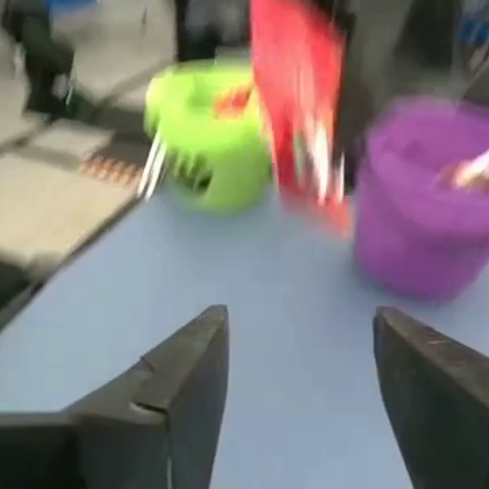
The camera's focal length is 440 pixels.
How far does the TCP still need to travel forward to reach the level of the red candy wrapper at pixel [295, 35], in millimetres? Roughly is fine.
74 millimeters
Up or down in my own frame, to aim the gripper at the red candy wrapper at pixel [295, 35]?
up
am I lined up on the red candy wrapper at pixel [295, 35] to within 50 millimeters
no
